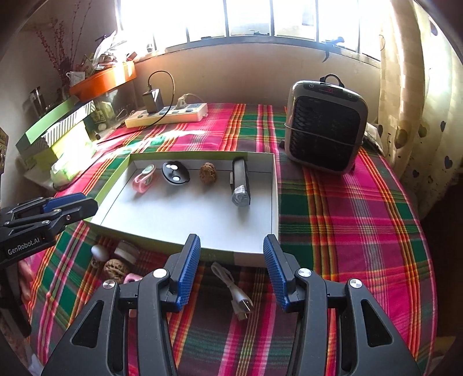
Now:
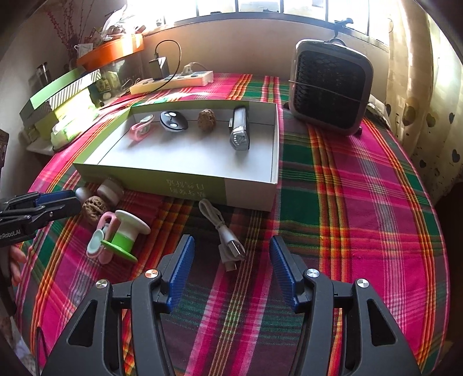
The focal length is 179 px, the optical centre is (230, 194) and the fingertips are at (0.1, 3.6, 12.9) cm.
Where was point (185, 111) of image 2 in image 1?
[185, 161]
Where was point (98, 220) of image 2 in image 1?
[122, 282]
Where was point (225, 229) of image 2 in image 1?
[236, 290]
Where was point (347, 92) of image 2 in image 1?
[342, 137]
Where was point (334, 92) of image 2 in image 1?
[329, 138]
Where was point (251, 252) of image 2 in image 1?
[257, 303]
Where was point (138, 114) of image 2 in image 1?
[138, 161]
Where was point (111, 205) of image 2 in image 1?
[130, 265]
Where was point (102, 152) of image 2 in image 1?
[109, 204]
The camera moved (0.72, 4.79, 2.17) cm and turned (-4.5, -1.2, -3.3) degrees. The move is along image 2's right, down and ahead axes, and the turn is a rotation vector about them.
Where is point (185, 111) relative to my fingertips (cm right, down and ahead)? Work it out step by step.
In image 1: (185, 161)
Lens distortion: too large to triangulate
Depth by eye ≈ 23.7 cm
Right of the camera ≈ -6.6 cm
Down from the camera ≈ -12.2 cm
Offset = (right, down, depth) - fingertips = (-6.6, -12.2, 23.7) - (0.1, 3.6, 12.9) = (-6.7, -15.8, 10.8) cm
Would the fingertips close on that exact spot? no
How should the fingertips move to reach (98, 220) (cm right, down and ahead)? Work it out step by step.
In image 1: (122, 282)
Lens distortion: too large to triangulate
Depth by eye ≈ 12.8 cm
Right of the camera ≈ -12.0 cm
Down from the camera ≈ 2.4 cm
Offset = (right, down, depth) - fingertips = (-12.0, 2.4, 12.8) - (0.1, 3.6, 12.9) = (-12.1, -1.2, -0.1) cm
Would the fingertips close on that exact spot? no
